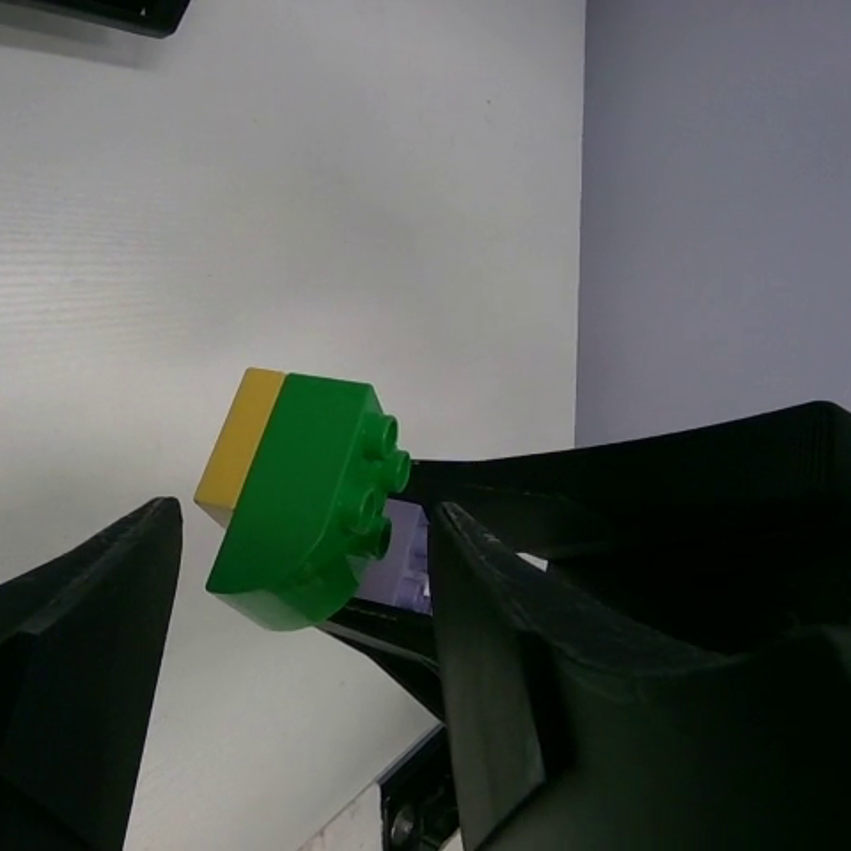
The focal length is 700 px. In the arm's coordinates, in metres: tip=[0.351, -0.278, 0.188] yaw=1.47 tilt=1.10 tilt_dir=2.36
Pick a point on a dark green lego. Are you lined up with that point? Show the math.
Dark green lego: pixel (309, 523)
Where the gripper would land if it went straight down: (299, 514)
Error right in the image ≈ -0.016 m
Error up in the image ≈ 0.003 m
Image right, in the arm's axes = (cos(yaw), sin(yaw)) = (cos(1.47), sin(1.47)) = (0.101, 0.995)
Image up, in the arm's axes = (-sin(yaw), cos(yaw)) = (-0.995, 0.101)
Move = error right * image right + error up * image up = -0.016 * (0.101, 0.995) + 0.003 * (-0.995, 0.101) = (-0.005, -0.016) m
New position = tip + move = (0.351, -0.278) + (-0.005, -0.016) = (0.346, -0.294) m
Length of the move = sqrt((-0.005)^2 + (-0.016)^2) = 0.017 m
Lined up (within 0.02 m)? 0.017 < 0.02, so yes
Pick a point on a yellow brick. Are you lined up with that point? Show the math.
Yellow brick: pixel (222, 479)
Where the gripper would land if it went straight down: (299, 514)
Error right in the image ≈ -0.019 m
Error up in the image ≈ 0.010 m
Image right, in the arm's axes = (cos(yaw), sin(yaw)) = (cos(1.47), sin(1.47)) = (0.101, 0.995)
Image up, in the arm's axes = (-sin(yaw), cos(yaw)) = (-0.995, 0.101)
Move = error right * image right + error up * image up = -0.019 * (0.101, 0.995) + 0.010 * (-0.995, 0.101) = (-0.012, -0.018) m
New position = tip + move = (0.351, -0.278) + (-0.012, -0.018) = (0.339, -0.296) m
Length of the move = sqrt((-0.012)^2 + (-0.018)^2) = 0.022 m
Lined up (within 0.02 m)? 0.022 >= 0.02, so no
